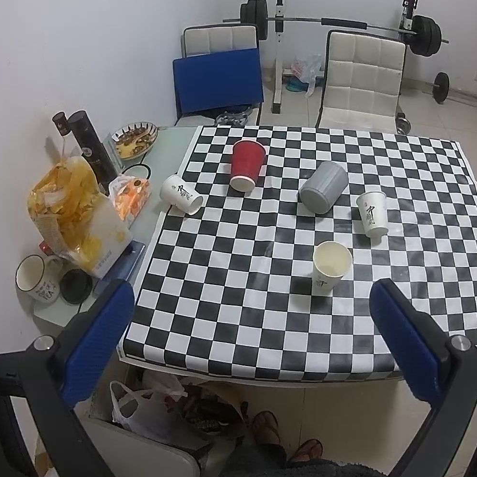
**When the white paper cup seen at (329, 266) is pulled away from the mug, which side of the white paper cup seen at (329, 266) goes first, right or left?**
right

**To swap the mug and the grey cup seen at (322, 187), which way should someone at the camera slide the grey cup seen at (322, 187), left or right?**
left

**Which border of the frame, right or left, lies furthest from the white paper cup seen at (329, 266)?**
left

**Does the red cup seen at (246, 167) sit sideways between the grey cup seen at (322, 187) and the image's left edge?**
yes

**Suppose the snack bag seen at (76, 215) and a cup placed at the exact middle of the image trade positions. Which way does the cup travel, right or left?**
left

